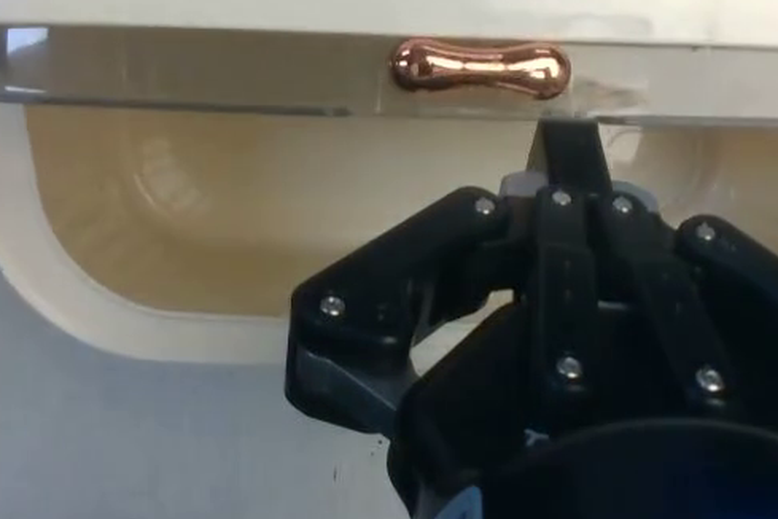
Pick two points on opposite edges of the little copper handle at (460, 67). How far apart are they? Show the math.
Real size ≈ 4.6 cm
Endpoints: (390, 65), (569, 72)
Size in the image = sqrt((569 - 390)^2 + (72 - 65)^2) = 179 px
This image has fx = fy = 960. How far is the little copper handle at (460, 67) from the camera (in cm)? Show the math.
Depth = focal length * real size / size in the image = 960 * 4.6 / 179 = 24.7 cm
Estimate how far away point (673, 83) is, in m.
0.254
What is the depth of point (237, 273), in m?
0.465
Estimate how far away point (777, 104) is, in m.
0.263
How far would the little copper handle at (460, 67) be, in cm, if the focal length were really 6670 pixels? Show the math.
Depth = focal length * real size / size in the image = 6670 * 4.6 / 179 = 171.4 cm
